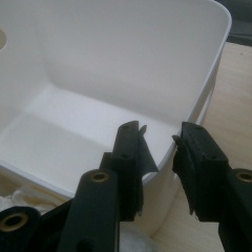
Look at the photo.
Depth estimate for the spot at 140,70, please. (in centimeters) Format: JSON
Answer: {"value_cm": 27.0}
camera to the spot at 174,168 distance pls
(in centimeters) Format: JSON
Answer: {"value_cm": 10.5}
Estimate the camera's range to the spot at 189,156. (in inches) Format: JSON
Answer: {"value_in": 3.3}
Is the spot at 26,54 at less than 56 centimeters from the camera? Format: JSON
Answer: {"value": true}
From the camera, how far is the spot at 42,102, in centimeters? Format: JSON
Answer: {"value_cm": 32.8}
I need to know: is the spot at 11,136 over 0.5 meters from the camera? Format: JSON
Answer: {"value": false}
